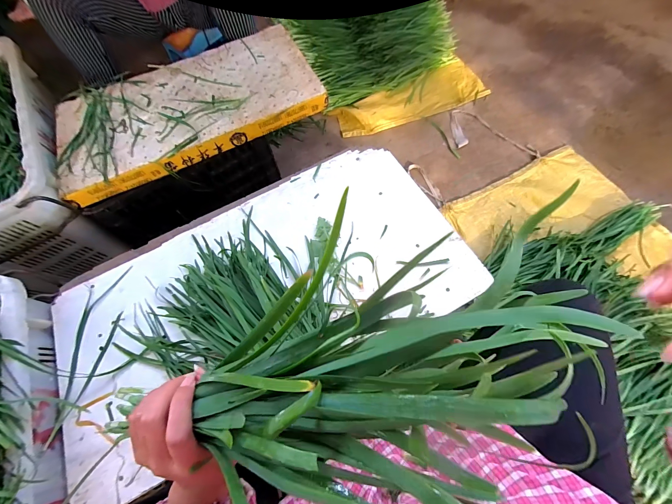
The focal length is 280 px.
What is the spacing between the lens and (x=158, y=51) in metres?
1.12

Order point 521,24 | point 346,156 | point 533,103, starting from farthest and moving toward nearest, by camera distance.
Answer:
point 521,24 > point 533,103 > point 346,156

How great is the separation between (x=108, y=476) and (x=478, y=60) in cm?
146.8

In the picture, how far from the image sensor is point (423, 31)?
40.52 inches

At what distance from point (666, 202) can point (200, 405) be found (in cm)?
116.3

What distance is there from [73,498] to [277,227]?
0.48m

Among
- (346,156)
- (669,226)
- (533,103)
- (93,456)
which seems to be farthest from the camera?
(533,103)

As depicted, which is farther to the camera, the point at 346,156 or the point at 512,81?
the point at 512,81

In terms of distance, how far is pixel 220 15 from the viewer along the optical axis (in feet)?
2.65

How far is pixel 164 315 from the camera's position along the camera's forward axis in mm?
498

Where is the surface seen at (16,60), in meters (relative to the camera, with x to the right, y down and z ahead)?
(-0.837, -0.502, 0.745)

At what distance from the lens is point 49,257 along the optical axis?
68.4cm

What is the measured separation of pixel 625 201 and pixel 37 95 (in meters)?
1.62

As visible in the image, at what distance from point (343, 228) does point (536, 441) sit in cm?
40.0

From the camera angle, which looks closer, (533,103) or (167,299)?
(167,299)

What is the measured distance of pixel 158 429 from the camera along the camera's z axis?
18.5 centimetres

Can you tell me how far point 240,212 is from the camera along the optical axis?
1.887 ft

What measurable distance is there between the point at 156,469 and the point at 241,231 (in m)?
0.42

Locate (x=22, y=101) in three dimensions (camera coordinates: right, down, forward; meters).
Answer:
(-0.742, -0.356, 0.672)

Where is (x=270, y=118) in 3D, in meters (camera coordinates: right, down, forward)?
(-0.153, -0.313, 0.662)

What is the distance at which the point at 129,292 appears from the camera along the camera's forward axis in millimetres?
518

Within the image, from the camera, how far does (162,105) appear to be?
2.285ft

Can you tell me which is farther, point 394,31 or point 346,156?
point 394,31
